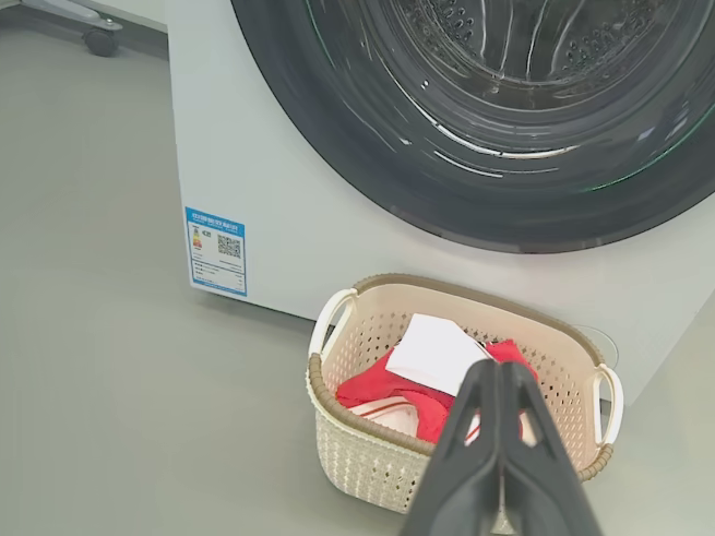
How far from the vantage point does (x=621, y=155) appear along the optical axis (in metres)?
0.454

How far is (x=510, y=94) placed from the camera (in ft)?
1.679

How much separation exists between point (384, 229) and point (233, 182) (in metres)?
0.164

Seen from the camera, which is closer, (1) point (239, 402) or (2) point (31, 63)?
(1) point (239, 402)

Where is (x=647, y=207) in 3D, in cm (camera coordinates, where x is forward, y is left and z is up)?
(45.4, -26.6, 5.8)

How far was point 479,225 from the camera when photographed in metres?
0.524

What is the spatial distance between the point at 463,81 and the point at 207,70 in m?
0.242

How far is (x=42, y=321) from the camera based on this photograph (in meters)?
0.583

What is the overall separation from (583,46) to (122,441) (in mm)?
546

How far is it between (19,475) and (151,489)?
9.4 cm

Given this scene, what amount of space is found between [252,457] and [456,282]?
0.284m

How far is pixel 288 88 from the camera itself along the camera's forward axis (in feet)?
1.709

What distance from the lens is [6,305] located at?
584 millimetres

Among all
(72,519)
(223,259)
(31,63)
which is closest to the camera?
(72,519)

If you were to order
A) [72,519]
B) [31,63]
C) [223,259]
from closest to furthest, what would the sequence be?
1. [72,519]
2. [223,259]
3. [31,63]

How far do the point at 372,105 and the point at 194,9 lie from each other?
181 mm

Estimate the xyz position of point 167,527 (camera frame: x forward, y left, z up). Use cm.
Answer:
(47.1, 15.6, -21.7)

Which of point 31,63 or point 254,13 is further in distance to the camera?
point 31,63

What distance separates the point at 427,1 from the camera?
1.665ft

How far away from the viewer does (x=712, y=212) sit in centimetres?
47.6

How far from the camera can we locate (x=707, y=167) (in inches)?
16.55

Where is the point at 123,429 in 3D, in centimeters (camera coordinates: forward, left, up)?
(52.4, 20.4, -14.7)
